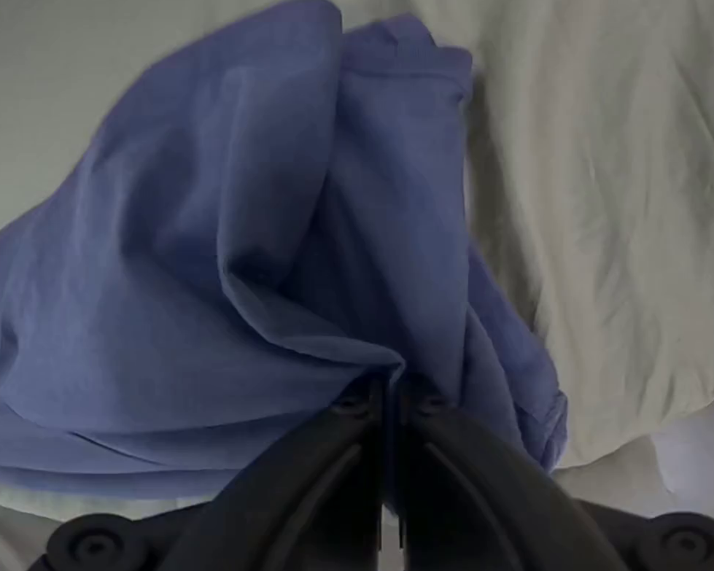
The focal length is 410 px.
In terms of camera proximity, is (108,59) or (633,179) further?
(108,59)

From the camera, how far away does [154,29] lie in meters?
0.227

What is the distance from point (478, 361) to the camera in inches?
4.50

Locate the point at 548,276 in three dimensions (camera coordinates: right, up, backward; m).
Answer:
(0.060, 0.001, -0.123)

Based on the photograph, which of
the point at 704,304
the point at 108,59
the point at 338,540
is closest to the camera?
the point at 338,540

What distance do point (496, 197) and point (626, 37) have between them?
0.290ft

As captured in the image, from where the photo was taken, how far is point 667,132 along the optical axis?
0.364 feet

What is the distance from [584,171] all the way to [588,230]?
0.021 meters

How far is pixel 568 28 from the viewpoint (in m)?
0.127

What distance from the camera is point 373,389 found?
4.06 inches

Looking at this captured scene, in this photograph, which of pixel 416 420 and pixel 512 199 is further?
pixel 512 199

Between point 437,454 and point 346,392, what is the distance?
0.112 feet

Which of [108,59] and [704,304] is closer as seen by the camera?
[704,304]

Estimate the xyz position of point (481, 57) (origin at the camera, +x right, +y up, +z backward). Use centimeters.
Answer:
(4.8, 8.7, -13.8)

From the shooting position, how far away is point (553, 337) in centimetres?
12.0

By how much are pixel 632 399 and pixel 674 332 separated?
26mm

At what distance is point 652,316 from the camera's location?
111 mm

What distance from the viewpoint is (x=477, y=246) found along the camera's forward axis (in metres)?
0.131

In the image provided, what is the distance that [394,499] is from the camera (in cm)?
9.8

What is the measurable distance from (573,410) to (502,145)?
0.093 m

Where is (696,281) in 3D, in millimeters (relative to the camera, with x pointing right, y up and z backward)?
(109, -4, -105)

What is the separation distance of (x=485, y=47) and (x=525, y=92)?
0.089ft

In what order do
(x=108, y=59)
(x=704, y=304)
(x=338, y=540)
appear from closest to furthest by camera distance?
1. (x=338, y=540)
2. (x=704, y=304)
3. (x=108, y=59)
